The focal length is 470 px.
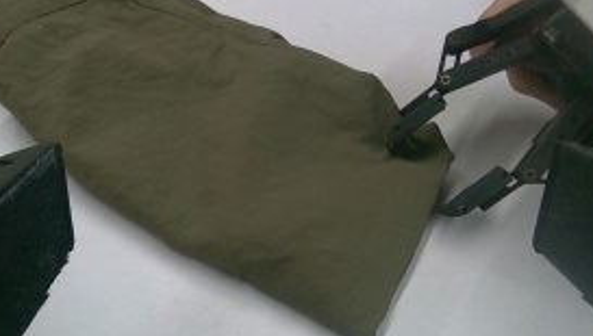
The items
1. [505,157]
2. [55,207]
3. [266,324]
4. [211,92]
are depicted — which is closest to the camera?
[55,207]

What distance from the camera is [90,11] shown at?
283 mm

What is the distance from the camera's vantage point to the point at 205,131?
0.26 meters

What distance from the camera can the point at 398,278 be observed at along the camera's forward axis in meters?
0.23

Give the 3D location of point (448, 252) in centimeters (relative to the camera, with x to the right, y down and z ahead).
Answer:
(8.1, 4.6, 26.5)

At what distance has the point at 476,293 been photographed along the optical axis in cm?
25.1

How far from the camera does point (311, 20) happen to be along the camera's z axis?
409 millimetres

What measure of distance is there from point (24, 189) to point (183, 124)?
19.4 centimetres

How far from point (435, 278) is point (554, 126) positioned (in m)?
0.10

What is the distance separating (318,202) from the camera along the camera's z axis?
0.24 metres

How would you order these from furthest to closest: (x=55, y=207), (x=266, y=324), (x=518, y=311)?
(x=518, y=311) > (x=266, y=324) > (x=55, y=207)

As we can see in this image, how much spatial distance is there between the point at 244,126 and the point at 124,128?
6.6 centimetres

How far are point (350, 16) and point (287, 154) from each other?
0.22m

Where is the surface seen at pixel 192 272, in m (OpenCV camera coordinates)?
(-0.052, 0.052, 0.232)

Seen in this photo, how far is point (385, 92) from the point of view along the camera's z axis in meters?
0.29

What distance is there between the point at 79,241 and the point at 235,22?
18.0 centimetres

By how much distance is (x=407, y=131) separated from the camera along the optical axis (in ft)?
0.91

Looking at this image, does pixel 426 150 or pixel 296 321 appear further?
pixel 426 150

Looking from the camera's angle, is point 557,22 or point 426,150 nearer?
point 557,22

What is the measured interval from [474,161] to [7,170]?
0.29 meters

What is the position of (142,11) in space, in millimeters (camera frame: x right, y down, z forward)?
(-100, -101, 293)

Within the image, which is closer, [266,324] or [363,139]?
[266,324]

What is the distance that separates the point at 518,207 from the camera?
29.6cm
